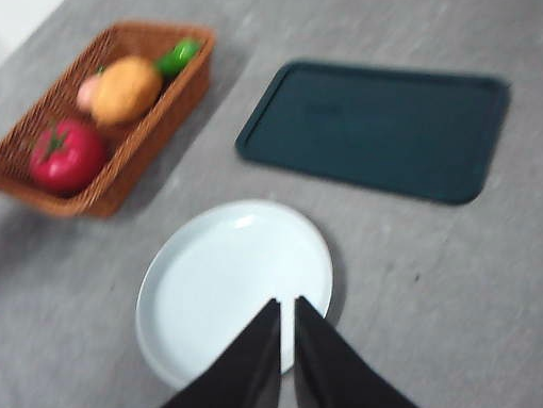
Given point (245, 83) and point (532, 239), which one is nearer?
point (532, 239)

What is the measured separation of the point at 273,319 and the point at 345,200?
0.371 metres

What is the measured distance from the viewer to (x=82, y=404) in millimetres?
437

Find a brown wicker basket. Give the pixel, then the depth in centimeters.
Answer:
(140, 147), 54.6 centimeters

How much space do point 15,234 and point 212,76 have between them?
313mm

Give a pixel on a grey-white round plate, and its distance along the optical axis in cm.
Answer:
(235, 284), 45.2 cm

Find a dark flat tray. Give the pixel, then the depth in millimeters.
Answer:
(378, 130), 502 millimeters

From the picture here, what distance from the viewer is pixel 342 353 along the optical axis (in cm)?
9.2

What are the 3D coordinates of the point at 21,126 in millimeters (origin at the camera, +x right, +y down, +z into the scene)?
(-307, -96, 602)

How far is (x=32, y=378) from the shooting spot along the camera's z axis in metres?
0.467

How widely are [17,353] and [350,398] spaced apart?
0.505 m

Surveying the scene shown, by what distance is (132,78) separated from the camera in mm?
577

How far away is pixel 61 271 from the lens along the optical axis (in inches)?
21.00

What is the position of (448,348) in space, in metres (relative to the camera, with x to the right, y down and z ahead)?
(0.136, 0.111, 0.368)

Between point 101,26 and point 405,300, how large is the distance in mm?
683

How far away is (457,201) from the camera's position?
0.429m

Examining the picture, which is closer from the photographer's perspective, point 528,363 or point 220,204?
point 528,363

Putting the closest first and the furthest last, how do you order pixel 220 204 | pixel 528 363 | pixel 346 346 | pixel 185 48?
pixel 346 346 → pixel 528 363 → pixel 220 204 → pixel 185 48

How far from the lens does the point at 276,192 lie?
1.652 feet

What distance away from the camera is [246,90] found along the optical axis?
608 mm

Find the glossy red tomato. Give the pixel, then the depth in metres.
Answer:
[67, 154], 0.539 metres
